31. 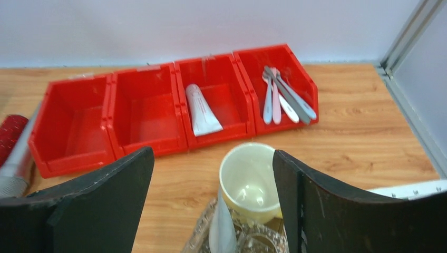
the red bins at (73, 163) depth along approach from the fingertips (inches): 4.1
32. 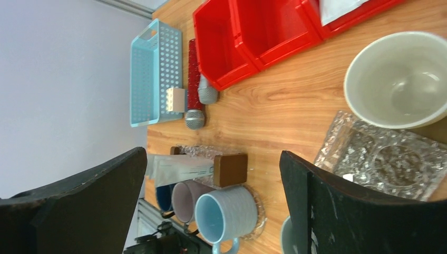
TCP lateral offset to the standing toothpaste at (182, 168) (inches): left: 2.7
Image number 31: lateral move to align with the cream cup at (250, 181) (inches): right: 1.8
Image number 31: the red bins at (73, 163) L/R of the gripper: left
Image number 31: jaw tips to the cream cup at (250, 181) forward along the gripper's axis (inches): 2.3
